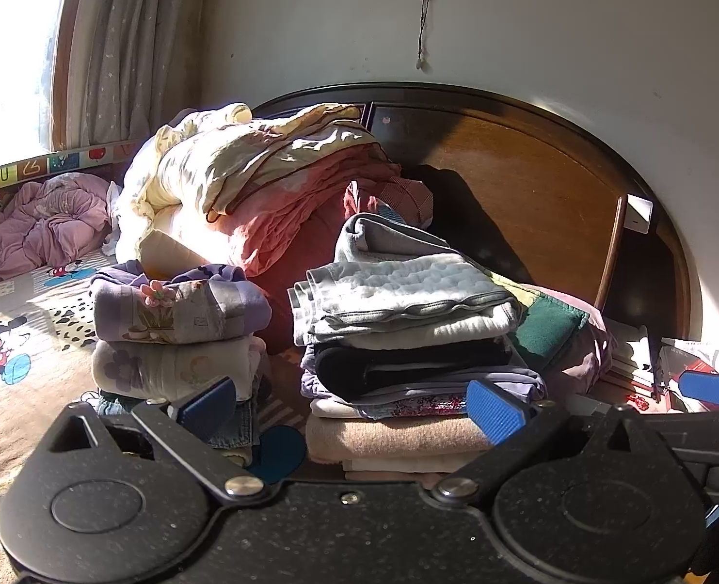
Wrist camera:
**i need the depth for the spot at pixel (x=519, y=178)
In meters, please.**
Its depth is about 0.772m.

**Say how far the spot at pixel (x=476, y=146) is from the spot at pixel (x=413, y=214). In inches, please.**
Roughly 11.0in in a straight line.

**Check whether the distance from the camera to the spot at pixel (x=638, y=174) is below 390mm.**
no

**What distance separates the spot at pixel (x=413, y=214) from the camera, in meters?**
Approximately 0.748m.

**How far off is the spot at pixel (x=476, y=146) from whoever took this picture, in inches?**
32.4in.

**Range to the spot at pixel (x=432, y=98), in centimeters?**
87.9cm or so.

